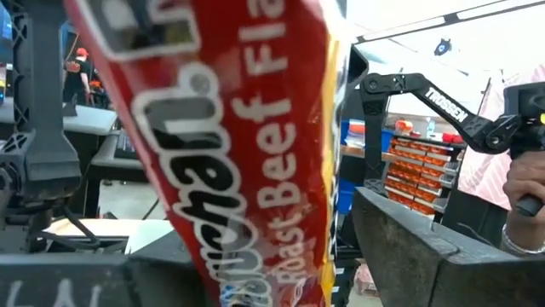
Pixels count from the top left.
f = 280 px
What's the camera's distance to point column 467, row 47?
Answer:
323.8 cm.
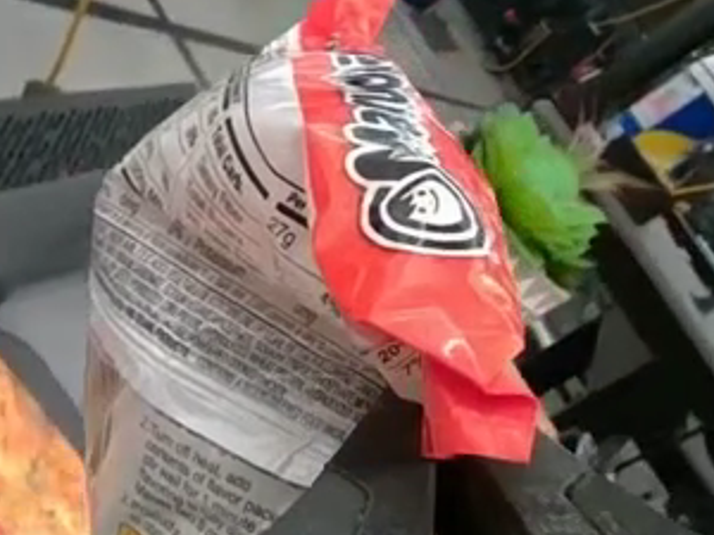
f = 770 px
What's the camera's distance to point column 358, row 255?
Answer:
8.8 cm.
